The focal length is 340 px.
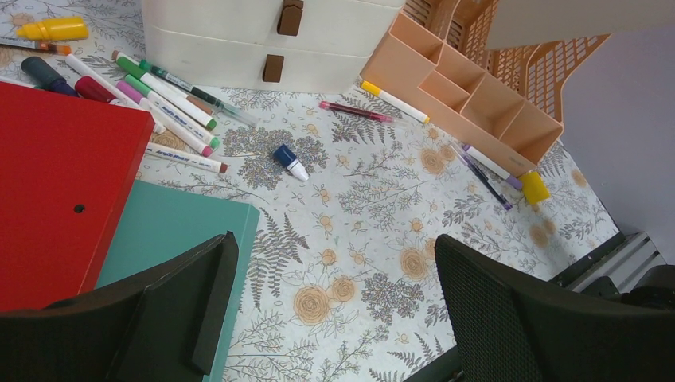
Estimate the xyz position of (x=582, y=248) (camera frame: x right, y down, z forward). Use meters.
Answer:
(0.423, 0.094, 0.589)

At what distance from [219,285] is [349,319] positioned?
27.4 centimetres

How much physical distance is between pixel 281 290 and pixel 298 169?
0.141 meters

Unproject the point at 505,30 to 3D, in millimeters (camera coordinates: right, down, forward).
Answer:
(233, -229, 473)

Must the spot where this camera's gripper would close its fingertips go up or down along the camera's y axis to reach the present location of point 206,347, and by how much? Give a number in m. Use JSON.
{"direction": "down", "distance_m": 0.033}

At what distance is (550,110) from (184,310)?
676 mm

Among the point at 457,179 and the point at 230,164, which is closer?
the point at 230,164

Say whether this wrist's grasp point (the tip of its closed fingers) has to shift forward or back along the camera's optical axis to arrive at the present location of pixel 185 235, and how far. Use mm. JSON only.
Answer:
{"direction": "forward", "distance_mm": 182}

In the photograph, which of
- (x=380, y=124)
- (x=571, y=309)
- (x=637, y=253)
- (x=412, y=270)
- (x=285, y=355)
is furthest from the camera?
(x=637, y=253)

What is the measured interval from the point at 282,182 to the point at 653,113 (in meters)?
0.710

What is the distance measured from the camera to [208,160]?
0.370 metres

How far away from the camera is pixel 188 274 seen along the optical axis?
0.101m

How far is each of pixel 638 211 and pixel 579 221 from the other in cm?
19.2

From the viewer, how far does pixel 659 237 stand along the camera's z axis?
2.226 ft

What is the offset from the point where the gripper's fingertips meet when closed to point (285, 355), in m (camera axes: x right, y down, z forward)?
(-0.050, 0.139, 0.184)

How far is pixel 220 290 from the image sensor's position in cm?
12.8

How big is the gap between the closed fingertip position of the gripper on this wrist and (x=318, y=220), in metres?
0.261

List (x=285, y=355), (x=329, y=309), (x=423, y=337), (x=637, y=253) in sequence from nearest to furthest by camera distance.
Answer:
1. (x=285, y=355)
2. (x=329, y=309)
3. (x=423, y=337)
4. (x=637, y=253)

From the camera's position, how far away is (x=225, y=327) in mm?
310

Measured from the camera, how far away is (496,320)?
0.090 m

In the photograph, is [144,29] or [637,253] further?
[637,253]

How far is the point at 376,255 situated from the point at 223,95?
0.276 meters

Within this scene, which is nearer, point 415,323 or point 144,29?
point 144,29

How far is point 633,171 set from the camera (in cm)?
68.3

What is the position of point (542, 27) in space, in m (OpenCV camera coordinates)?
(0.258, -0.213, 0.430)

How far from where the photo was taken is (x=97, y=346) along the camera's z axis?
0.210 ft

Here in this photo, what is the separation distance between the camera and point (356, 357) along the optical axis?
14.21 inches
